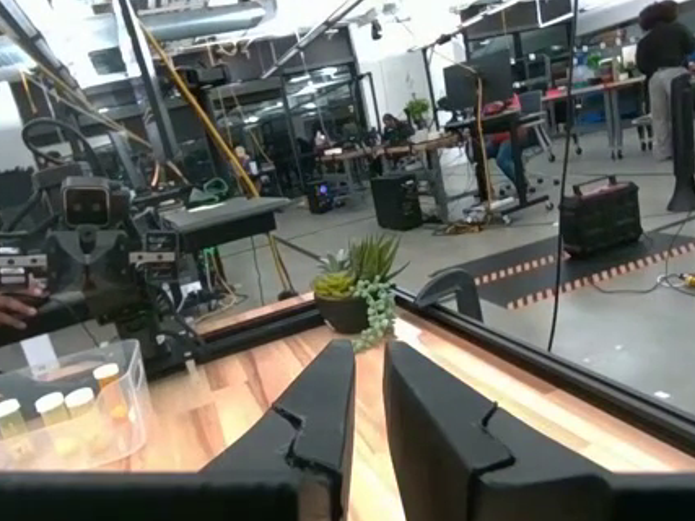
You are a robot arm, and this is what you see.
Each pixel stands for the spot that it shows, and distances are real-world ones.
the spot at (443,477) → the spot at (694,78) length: 405 cm
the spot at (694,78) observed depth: 333 cm
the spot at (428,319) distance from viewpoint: 71 cm
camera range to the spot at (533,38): 531 cm
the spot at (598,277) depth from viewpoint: 302 cm
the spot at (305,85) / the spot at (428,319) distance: 505 cm
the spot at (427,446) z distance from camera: 8 cm
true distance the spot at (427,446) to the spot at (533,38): 596 cm
